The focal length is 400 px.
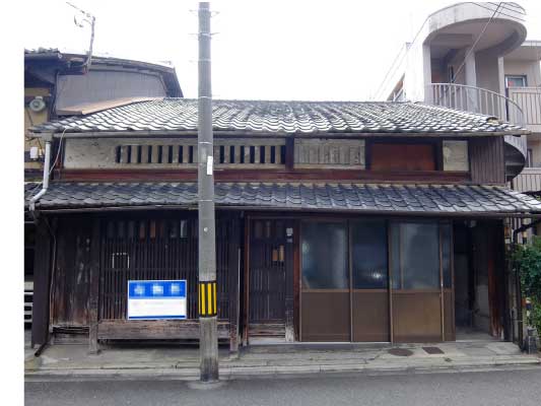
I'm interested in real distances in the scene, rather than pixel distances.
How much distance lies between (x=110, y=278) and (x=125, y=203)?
6.18ft

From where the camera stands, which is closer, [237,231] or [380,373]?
[380,373]

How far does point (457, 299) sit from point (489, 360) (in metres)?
3.80

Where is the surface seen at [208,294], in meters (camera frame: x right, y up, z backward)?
(-1.04, -1.55, -6.90)

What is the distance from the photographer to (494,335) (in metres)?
9.25

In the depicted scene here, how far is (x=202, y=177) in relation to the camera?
689cm

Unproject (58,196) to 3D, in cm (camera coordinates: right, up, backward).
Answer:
(-433, 13, -854)

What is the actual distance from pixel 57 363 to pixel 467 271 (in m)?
10.2

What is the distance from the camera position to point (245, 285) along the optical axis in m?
8.93

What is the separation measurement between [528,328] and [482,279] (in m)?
2.04

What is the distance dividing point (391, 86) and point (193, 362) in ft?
56.7

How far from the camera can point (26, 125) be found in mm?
11669

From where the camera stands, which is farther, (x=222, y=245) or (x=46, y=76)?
(x=46, y=76)

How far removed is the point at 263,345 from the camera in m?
8.91

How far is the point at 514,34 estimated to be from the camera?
586 inches

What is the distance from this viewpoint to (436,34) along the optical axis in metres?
15.0

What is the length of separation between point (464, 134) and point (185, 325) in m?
7.35

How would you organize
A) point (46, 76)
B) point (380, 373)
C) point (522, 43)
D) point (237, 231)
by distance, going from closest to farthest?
point (380, 373), point (237, 231), point (46, 76), point (522, 43)

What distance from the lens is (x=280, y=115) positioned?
11.4 meters

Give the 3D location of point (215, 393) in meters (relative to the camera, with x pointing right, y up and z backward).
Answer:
(-0.87, -3.03, -6.49)

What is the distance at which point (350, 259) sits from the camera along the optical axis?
9029mm

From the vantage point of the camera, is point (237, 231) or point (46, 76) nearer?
point (237, 231)

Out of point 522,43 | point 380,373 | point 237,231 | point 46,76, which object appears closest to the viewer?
point 380,373
